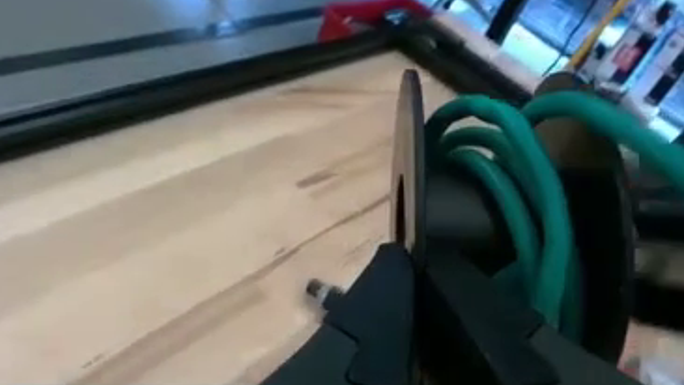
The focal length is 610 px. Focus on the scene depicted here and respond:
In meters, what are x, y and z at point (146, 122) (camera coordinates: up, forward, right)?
(0.050, 0.426, -0.138)

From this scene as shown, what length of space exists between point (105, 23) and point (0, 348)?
200.4 centimetres

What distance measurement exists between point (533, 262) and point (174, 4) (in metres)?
2.43

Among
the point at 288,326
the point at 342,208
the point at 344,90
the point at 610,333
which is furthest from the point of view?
the point at 344,90

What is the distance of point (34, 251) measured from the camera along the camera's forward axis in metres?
0.32

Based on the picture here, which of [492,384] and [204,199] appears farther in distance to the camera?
[204,199]

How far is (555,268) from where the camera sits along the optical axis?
0.371 ft

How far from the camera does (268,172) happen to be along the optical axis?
433 mm

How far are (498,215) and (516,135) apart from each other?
0.02 meters

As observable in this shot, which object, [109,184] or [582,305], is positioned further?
[109,184]

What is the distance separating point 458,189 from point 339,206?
0.31 metres

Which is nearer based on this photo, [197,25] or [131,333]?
[131,333]

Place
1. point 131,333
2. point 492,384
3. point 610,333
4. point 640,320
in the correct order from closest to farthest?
point 492,384, point 610,333, point 640,320, point 131,333

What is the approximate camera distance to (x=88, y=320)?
301mm

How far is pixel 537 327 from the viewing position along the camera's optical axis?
7.2cm

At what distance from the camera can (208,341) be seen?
1.041ft

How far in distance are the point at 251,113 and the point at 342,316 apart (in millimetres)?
419

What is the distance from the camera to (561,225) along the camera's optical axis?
0.375 feet

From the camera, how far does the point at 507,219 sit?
0.397ft

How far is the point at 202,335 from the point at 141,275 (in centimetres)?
4.9

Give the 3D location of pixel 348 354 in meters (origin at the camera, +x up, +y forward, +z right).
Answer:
(-0.017, 0.066, 0.001)

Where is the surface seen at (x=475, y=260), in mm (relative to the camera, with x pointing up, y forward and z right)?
(-14, 122, 27)

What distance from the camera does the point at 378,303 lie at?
79mm
